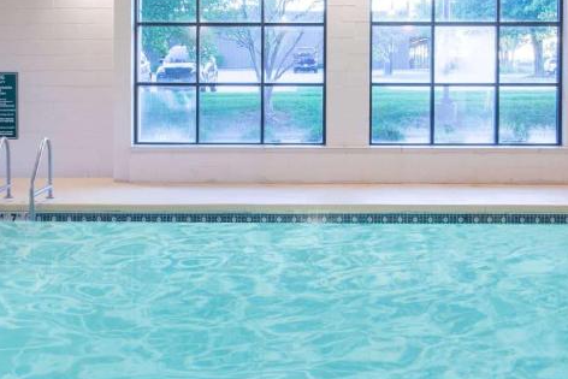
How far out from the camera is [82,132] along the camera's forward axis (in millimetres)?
10342

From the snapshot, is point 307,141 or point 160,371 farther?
point 307,141

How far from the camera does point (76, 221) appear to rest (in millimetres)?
8265

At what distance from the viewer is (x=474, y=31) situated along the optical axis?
1001cm

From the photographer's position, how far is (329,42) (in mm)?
9881

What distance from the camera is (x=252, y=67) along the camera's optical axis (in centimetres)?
1013

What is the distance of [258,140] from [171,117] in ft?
3.11

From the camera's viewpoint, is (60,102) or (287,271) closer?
(287,271)

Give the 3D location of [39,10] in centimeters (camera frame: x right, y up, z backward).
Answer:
(-255, 187, -1024)

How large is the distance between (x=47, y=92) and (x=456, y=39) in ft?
14.2

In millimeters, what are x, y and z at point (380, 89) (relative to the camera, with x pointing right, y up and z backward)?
(1016, 1045, -10037)

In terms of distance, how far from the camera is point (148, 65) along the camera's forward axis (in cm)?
1022

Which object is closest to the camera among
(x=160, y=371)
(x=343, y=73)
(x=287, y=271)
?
(x=160, y=371)

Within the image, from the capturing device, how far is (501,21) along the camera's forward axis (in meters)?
9.95

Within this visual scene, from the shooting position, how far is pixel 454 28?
10.0 m

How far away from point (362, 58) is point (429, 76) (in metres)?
0.74

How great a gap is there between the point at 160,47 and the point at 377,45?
227 centimetres

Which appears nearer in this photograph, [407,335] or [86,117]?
[407,335]

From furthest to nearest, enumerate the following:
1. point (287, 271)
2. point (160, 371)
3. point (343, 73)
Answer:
point (343, 73)
point (287, 271)
point (160, 371)

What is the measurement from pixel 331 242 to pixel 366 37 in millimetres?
3133

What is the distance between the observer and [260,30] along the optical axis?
10088mm

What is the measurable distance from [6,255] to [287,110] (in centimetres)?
392

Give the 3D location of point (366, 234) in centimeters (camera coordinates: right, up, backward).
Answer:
(67, -36, -777)
